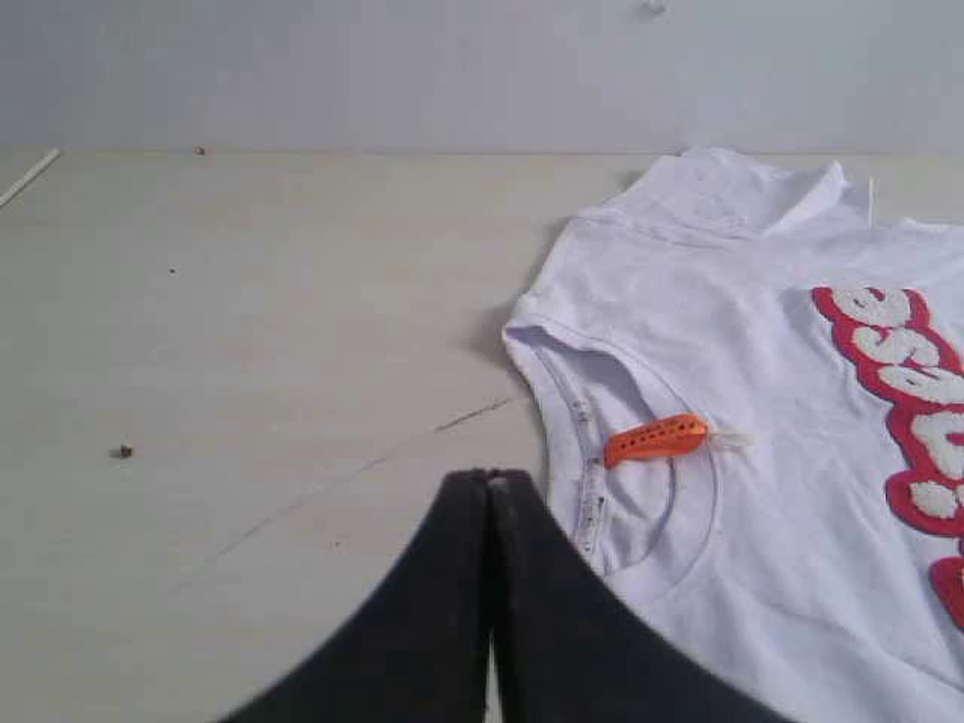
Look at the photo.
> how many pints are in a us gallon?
there are 8 pints in a us gallon.
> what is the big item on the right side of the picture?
a white t-shirt with red lettering
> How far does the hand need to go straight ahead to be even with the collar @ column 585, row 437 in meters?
0.23
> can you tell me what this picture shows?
a white shirt with a red and white design is spread on a pale wooden surface with a small orange object on it, and dark gripper jaws reach in from the bottom.
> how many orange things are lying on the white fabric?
there is one orange thing on the white fabric.
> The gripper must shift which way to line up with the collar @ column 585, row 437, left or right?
right
